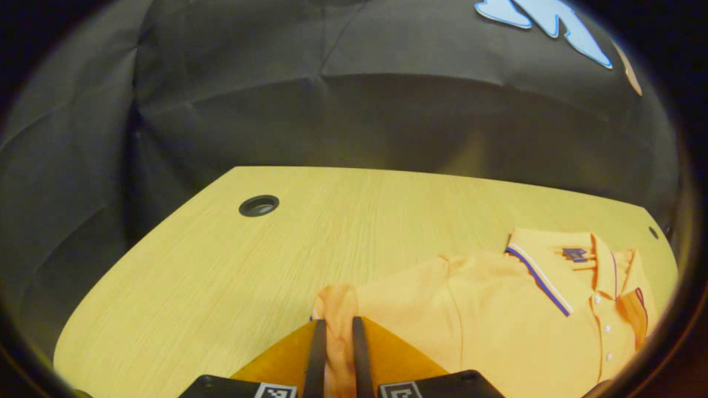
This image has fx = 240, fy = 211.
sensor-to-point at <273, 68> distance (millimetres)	372
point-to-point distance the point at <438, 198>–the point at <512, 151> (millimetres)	208
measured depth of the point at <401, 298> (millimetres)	163
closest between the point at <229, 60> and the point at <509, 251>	point at <509, 251>
